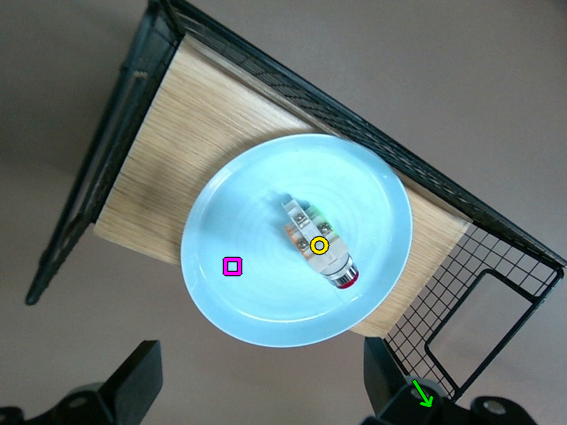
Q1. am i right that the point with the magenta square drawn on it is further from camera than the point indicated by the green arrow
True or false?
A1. true

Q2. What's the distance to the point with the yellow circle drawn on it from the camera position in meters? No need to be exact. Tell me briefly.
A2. Looks like 0.25 metres.

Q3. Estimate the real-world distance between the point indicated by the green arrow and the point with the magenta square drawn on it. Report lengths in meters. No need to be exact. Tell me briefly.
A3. ~0.20 metres

